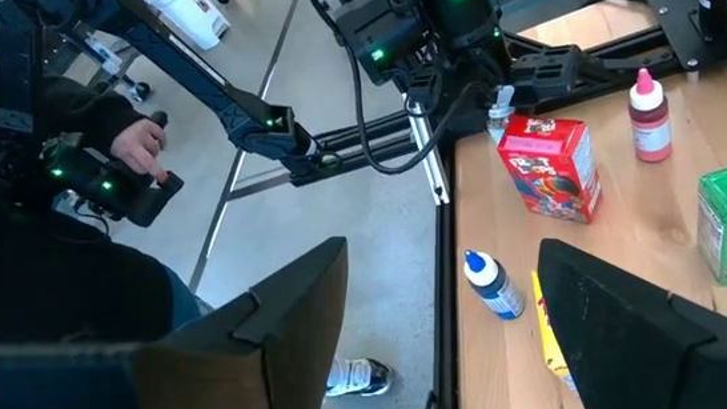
I'm about to grab the red carton at (546, 144). How wide is it? A rough figure will do.
It's about 9 cm across.
